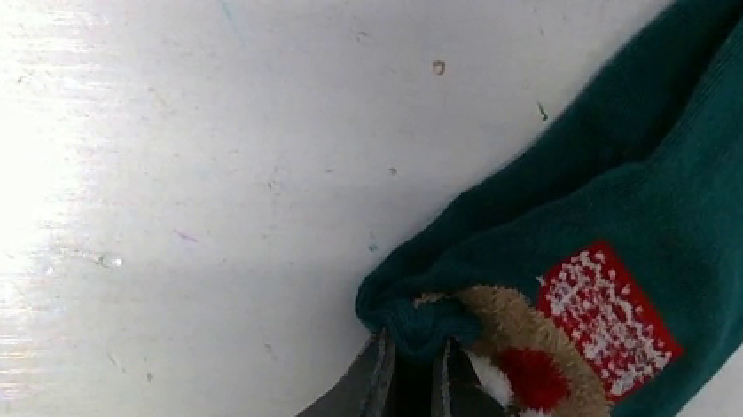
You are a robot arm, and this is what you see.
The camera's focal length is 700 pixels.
### Gripper stays still; the teal fabric @ <724, 165> moves. Left or right in the image to align?
Left

### Does the teal sock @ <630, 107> show up to the right of the hand in the frame? Write 1 for yes and 0 for no.
1

### After a forward step of 3cm, would the gripper's fingertips sit beyond the teal sock? Write 1 for yes and 0 for no.
0

